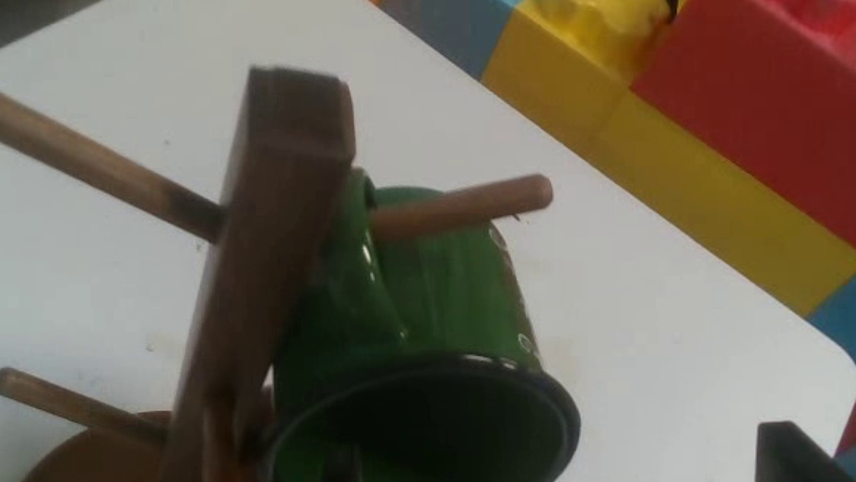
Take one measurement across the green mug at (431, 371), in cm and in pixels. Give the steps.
Physical size ≈ 8.2 cm
Edges: (287, 333), (576, 410)
Size in the image = √((576 − 287)² + (410 − 333)²) = 299 px
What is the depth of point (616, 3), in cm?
96.7
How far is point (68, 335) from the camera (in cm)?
48.6
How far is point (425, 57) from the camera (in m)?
0.715
